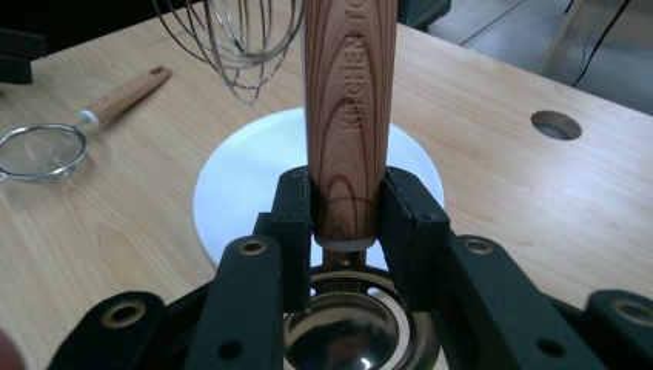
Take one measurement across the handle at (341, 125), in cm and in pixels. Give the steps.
Physical size ≈ 2.3 cm
Endpoints: (307, 125), (388, 125)
Size in the image = 388 - 307 = 81 px
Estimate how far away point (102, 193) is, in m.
0.291
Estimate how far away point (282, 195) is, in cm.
8.7
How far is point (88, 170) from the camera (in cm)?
30.8
